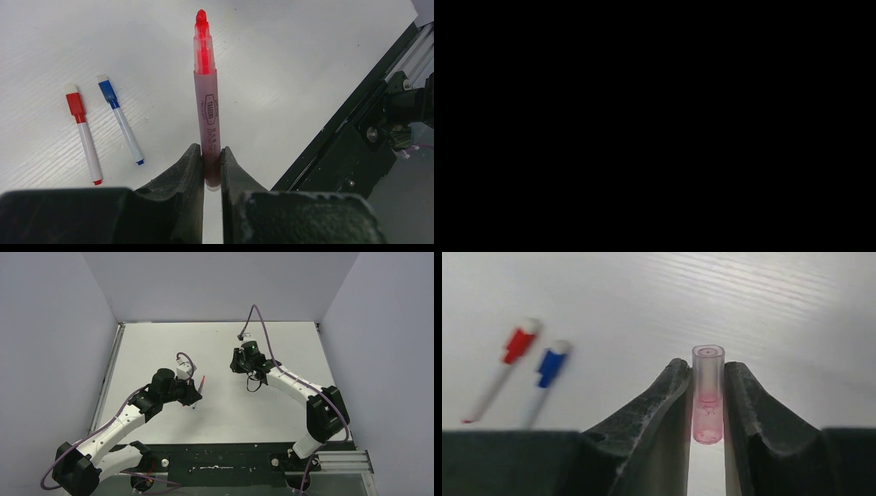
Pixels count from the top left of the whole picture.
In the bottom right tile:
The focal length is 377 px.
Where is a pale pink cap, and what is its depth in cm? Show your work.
Pixel: (708, 387)
Edges: (707, 444), (708, 345)
Size in pixels = √((708 - 707)² + (444 - 345)²) = 99 px
Physical size ≈ 4.0 cm
Depth = focal length · physical size / size in pixels = 377 · 4.0 / 99 = 15.2 cm
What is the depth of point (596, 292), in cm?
29.6
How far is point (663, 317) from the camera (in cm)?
28.1
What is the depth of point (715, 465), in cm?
27.1
